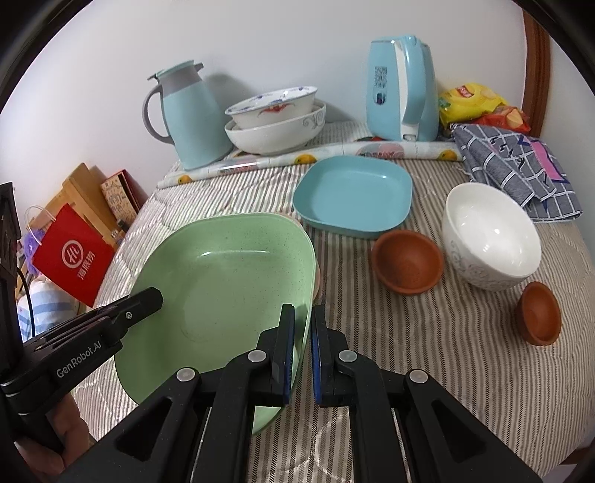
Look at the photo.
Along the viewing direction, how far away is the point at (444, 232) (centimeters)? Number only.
18.9

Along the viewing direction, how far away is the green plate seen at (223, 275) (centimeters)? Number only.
16.3

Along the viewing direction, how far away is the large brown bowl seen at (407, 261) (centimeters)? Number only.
21.6

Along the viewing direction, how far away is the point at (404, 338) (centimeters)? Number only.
18.0

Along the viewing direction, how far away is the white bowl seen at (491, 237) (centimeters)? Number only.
19.4

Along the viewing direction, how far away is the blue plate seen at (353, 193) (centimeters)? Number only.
29.3

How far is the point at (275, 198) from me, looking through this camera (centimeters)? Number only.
32.5

